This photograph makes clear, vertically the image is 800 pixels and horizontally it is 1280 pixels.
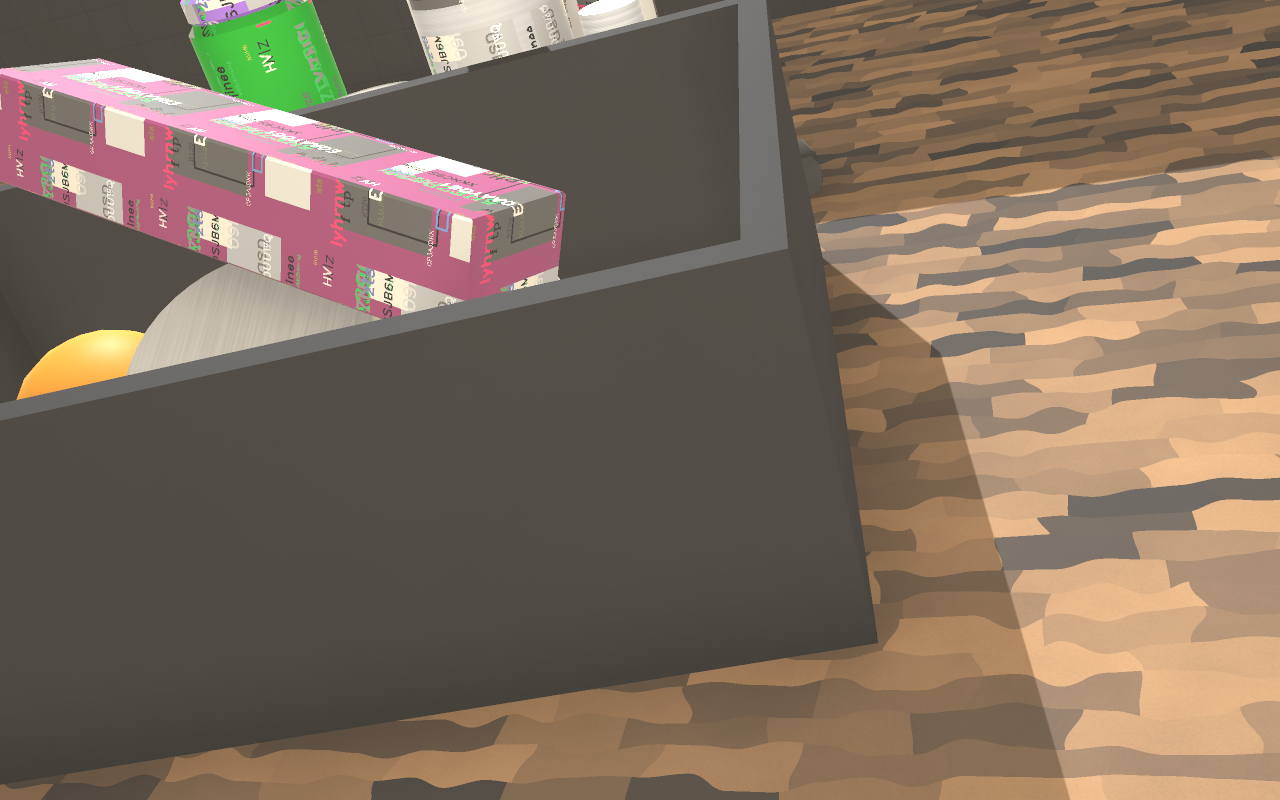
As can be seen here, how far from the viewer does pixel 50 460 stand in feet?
1.135

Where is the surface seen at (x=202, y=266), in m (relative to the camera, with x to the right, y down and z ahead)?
(-0.197, -0.060, 0.593)

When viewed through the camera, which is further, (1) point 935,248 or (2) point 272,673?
(1) point 935,248

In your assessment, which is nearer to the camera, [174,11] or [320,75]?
[320,75]

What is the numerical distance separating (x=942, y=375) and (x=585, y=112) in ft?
0.614

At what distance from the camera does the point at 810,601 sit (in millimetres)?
354

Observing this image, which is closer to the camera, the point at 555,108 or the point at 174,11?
the point at 555,108

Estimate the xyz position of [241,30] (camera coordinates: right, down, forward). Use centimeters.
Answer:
(-22.0, -20.4, 72.6)

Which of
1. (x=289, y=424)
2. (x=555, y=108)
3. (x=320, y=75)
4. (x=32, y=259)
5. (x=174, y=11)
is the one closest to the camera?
(x=289, y=424)

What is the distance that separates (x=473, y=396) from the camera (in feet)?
1.076

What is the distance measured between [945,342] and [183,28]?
856 mm

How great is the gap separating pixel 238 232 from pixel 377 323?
9.6 cm

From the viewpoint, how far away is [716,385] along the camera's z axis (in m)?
0.322

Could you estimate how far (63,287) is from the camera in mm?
602

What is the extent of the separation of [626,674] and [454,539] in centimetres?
6.4

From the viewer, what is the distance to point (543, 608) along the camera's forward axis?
1.183 feet

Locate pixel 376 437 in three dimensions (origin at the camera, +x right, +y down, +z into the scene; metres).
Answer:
(-0.067, 0.010, 0.336)

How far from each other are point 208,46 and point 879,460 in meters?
0.490

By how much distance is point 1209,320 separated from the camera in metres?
0.456

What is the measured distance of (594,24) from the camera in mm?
622

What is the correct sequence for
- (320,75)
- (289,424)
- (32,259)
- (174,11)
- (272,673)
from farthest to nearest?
1. (174,11)
2. (320,75)
3. (32,259)
4. (272,673)
5. (289,424)

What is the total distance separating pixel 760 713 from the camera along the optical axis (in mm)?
348

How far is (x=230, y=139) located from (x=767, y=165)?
0.165 m
